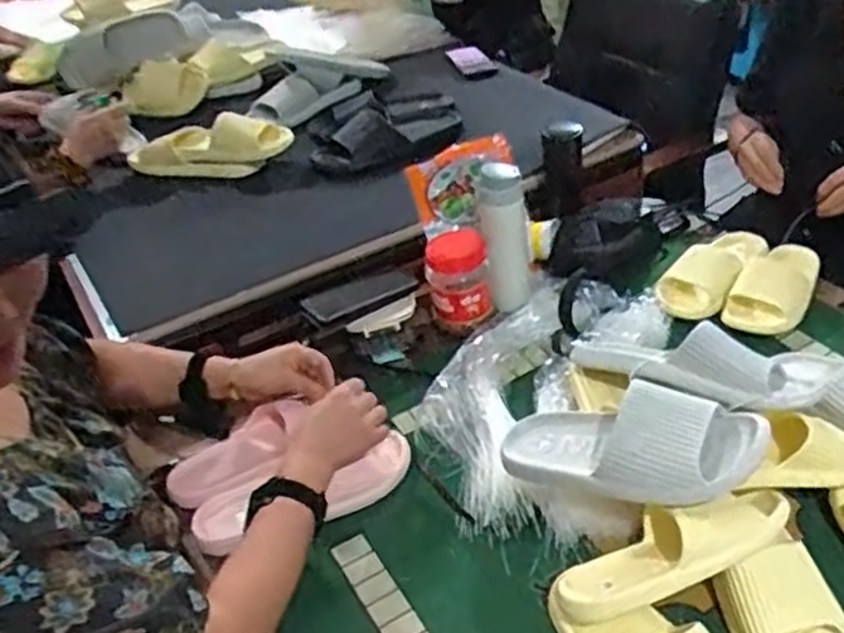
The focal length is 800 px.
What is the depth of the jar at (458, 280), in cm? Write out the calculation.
Opposite edges: (450, 229), (465, 333)
True span across the view ≈ 15.4 cm
Span in pixels = √((465 - 450)² + (333 - 229)²) = 105 px
Depth = focal length · true span / span in pixels = 800 · 15.4 / 105 = 117.3 cm
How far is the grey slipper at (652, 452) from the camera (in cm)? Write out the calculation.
Opposite edges: (524, 418), (757, 469)
True span across the view ≈ 25.3 cm
Span in pixels = √((757 - 524)² + (469 - 418)²) = 239 px
Depth = focal length · true span / span in pixels = 800 · 25.3 / 239 = 84.7 cm
